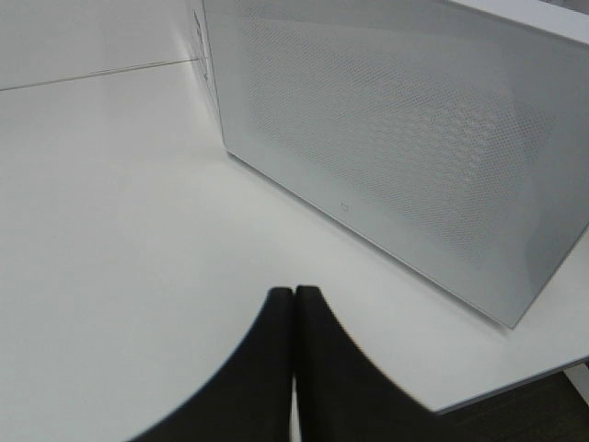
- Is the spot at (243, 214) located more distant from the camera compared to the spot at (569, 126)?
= yep
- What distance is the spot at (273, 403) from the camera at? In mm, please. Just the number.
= 68
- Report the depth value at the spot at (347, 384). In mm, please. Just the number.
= 74
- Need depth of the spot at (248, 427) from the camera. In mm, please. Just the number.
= 61
